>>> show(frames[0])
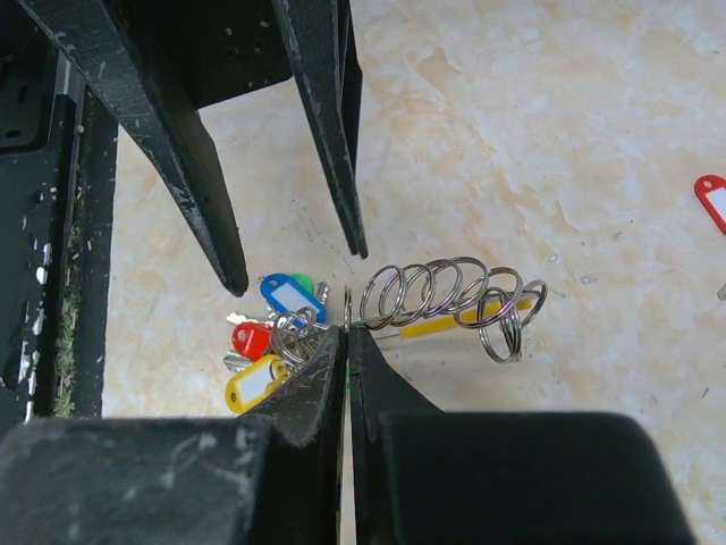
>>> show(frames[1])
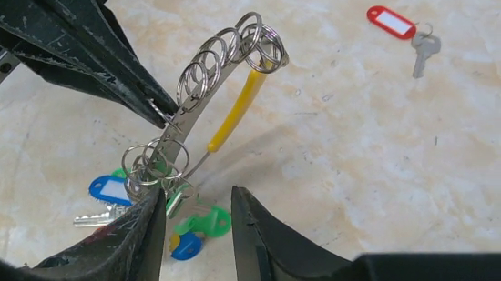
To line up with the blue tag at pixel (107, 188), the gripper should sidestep left.
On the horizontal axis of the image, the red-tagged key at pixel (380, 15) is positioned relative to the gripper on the right.
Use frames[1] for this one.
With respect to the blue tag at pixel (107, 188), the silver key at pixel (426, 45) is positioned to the right in the frame.
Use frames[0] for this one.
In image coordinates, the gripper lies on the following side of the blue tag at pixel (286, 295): right.
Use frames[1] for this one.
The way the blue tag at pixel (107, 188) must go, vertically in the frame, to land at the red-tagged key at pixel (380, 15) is up.
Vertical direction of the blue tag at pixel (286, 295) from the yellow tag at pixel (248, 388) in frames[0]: up
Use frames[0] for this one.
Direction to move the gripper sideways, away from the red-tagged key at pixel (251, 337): right.
